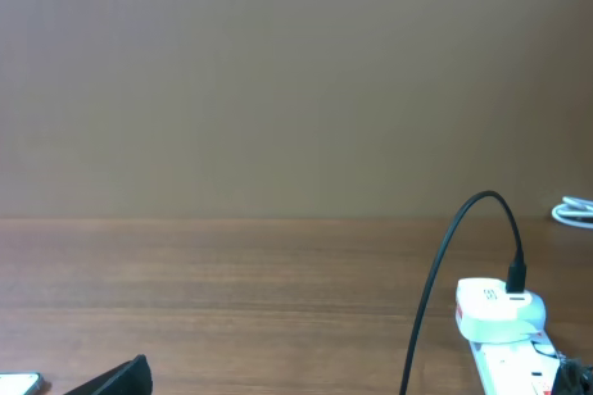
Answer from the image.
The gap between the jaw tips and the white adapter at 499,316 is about 10.4 inches.
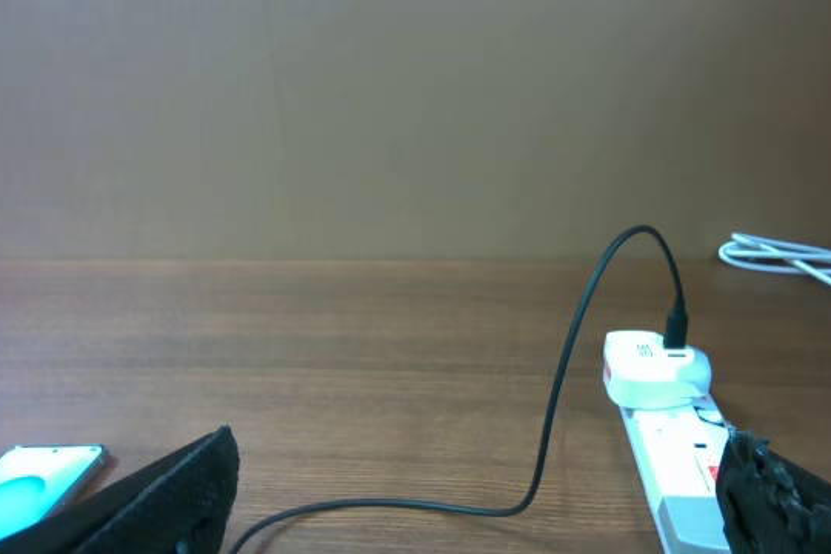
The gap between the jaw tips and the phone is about 14.2 inches.
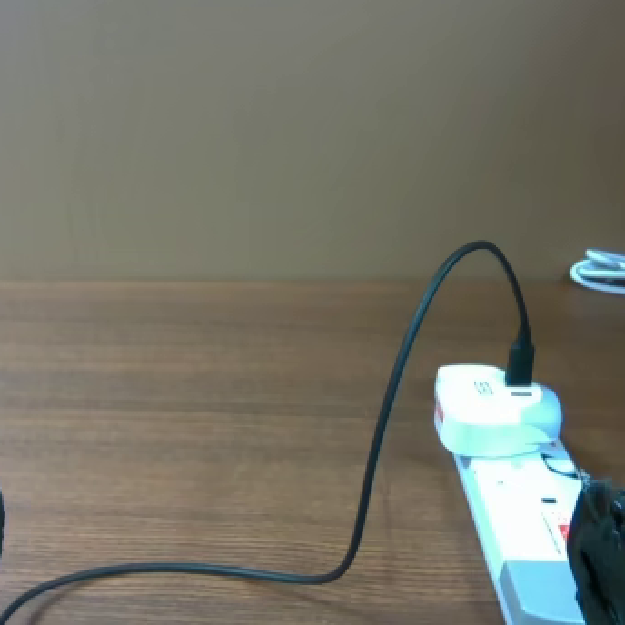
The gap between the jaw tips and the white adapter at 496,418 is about 10.4 inches.
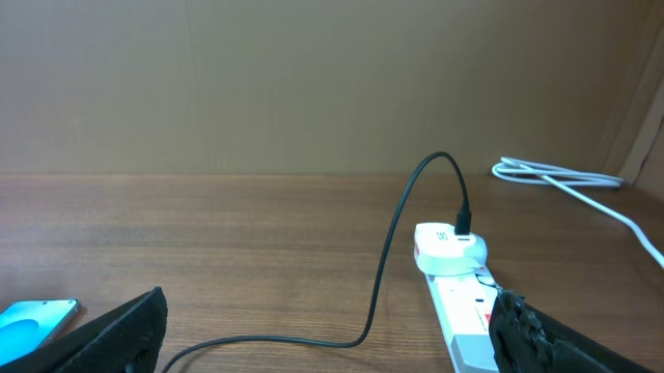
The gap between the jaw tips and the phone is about 14.1 inches.
